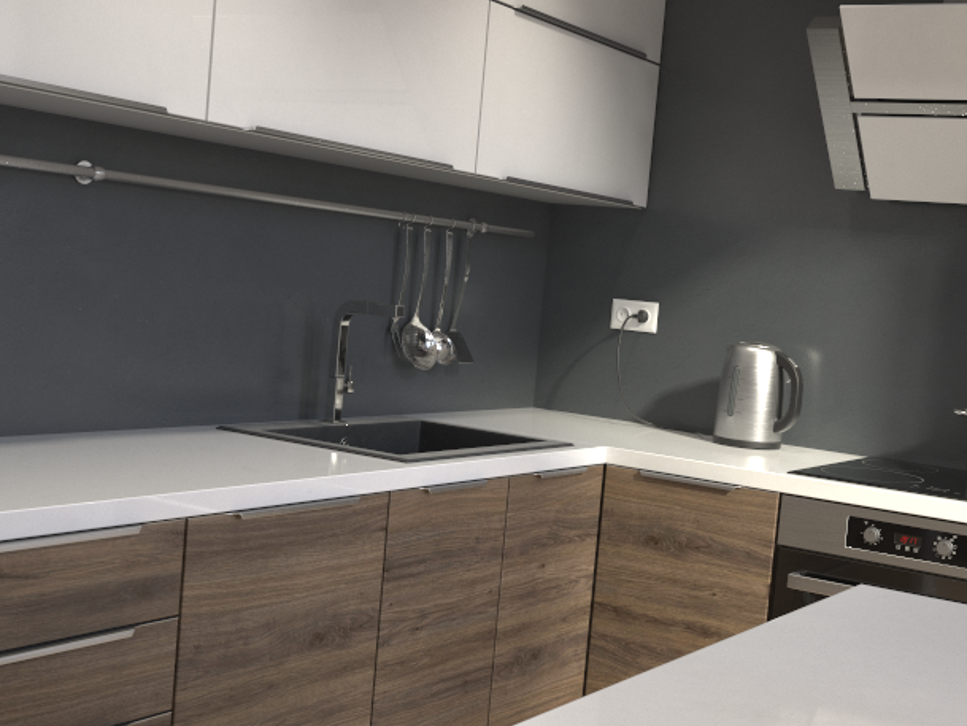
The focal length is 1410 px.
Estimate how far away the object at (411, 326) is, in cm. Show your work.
Edge pixels: (431, 226), (419, 369)
Actual span ≈ 37.0 cm
Span in pixels = sqrt((431 - 419)^2 + (369 - 226)^2) = 144 px
Distance = focal length * actual span / span in pixels = 1410 * 37.0 / 144 = 362.3 cm
